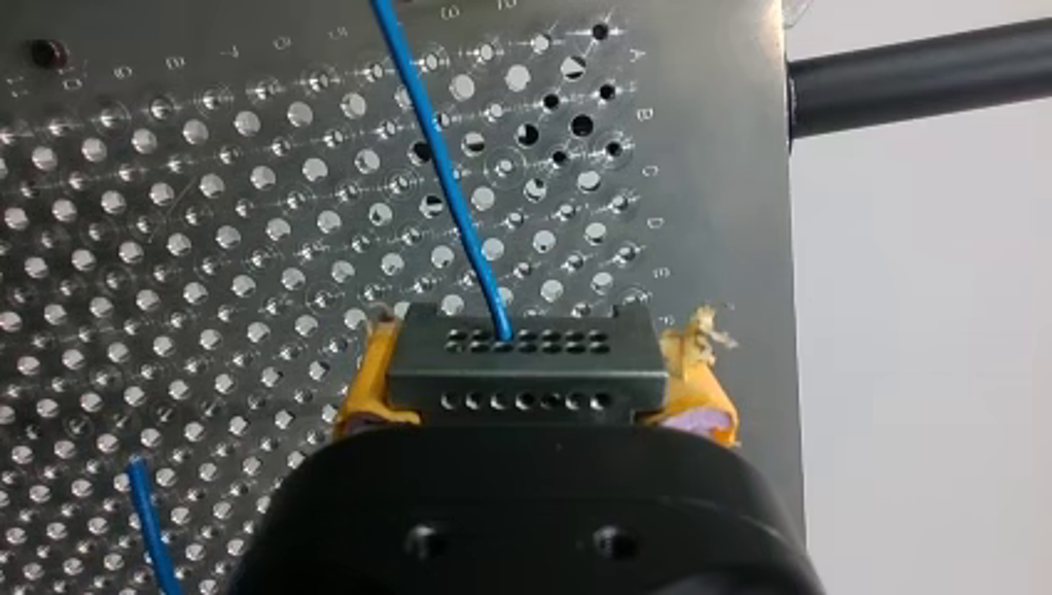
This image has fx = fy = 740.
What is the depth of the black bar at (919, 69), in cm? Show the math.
True span ~ 2.9 cm
Endpoints: (915, 42), (928, 116)
Span in the image = sqrt((928 - 915)**2 + (116 - 42)**2) = 75 px
Distance from the camera = focal length * true span / span in the image = 740 * 2.9 / 75 = 28.6 cm
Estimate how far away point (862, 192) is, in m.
0.313
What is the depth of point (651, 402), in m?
0.113
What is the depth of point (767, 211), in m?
0.299
